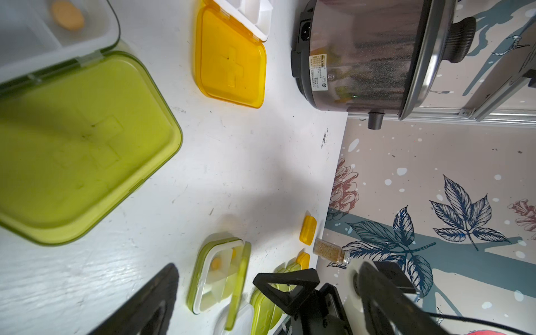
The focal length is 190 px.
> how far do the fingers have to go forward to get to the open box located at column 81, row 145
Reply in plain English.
The forward distance from the fingertips along the gripper's axis to the open box located at column 81, row 145 is 40 millimetres.
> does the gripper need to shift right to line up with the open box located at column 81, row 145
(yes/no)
no
